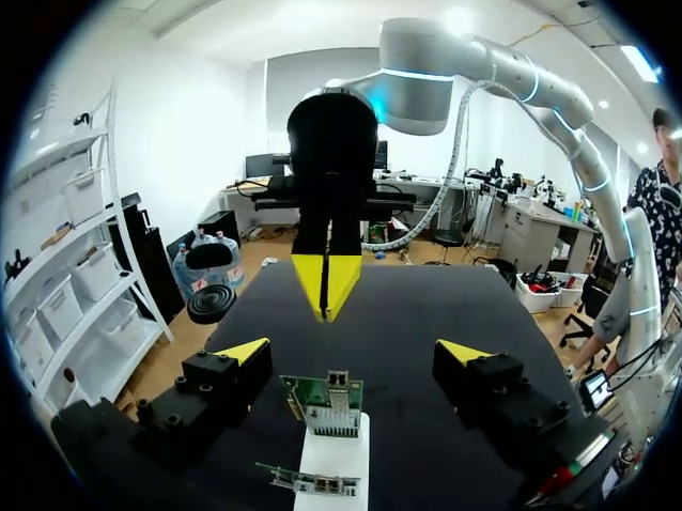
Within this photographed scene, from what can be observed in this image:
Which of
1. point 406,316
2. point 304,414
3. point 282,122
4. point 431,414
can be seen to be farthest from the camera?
point 282,122

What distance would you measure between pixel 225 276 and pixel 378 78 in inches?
73.88

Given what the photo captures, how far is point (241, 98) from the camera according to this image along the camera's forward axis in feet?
7.81

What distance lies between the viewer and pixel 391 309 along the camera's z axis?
0.44 metres

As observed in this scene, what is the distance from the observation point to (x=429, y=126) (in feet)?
0.84

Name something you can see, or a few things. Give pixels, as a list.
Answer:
- holder [338, 465]

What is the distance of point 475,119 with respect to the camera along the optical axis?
2.15 m

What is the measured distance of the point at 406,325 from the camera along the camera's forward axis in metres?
0.40

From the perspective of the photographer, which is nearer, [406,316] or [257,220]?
[406,316]

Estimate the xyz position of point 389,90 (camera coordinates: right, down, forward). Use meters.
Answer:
(0.060, -0.214, 0.228)

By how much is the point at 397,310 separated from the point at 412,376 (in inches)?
6.40

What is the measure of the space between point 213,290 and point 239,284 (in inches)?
29.41

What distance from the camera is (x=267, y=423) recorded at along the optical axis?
22.9cm

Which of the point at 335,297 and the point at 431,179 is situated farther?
the point at 431,179

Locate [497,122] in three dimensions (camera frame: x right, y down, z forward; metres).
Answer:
(2.053, -1.803, 2.058)

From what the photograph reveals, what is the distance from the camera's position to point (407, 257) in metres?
2.31

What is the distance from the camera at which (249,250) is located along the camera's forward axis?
255.5 centimetres

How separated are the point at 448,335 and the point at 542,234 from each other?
5.664 ft
